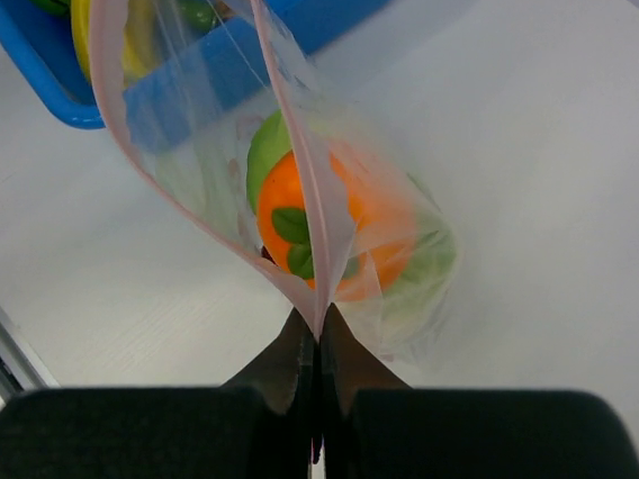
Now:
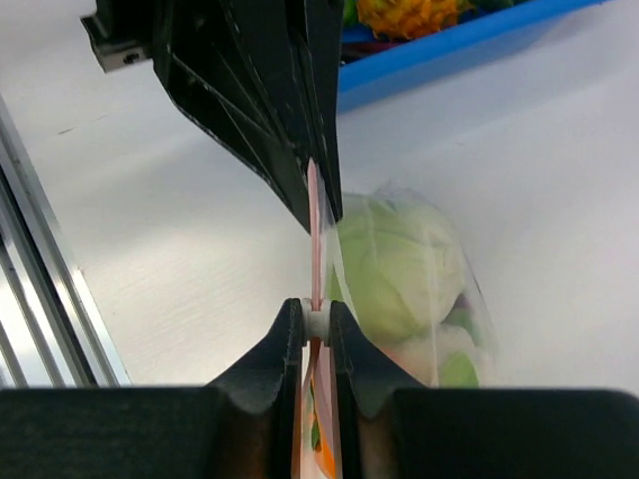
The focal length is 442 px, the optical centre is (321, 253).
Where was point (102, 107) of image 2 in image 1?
[8, 167]
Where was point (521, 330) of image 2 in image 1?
[468, 254]
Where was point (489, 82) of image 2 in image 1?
[365, 40]
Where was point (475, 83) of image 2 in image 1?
[352, 45]
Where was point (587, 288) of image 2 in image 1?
[521, 196]
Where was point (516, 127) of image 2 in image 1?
[403, 71]
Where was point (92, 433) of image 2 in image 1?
on the gripper
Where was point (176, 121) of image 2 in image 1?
[79, 160]
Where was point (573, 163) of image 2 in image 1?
[467, 87]
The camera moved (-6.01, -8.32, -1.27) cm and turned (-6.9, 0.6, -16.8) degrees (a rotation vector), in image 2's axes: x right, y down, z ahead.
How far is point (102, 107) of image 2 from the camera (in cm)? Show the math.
Match in image 1: (8, 167)
Lens distortion: small
Corrected for the turn = (8, 167) rotated by (6.9, -0.6, 16.8) degrees = (35, 16)
Disparity in y = 16 - 107 = -91 px
Pixels from centre = 16 - 253 = -237 px
Depth = (focal length * move down - pixels from centre * move ahead) / disparity = (442 * (-8.32) - (-237) * (-1.27)) / (-91) = (-3677.44 - 300.99) / (-91) = -3978.43 / (-91) = 43.7 cm
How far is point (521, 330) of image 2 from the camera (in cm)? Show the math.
Match in image 1: (468, 254)
Lens distortion: small
Corrected for the turn = (468, 254) rotated by (6.9, -0.6, 16.8) degrees = (464, 243)
Disparity in y = 243 - 330 = -87 px
Pixels from centre = 243 - 253 = -10 px
Depth = (focal length * move down - pixels from centre * move ahead) / disparity = (442 * (-8.32) - (-10) * (-1.27)) / (-87) = (-3677.44 - 12.7) / (-87) = -3690.14 / (-87) = 42.4 cm
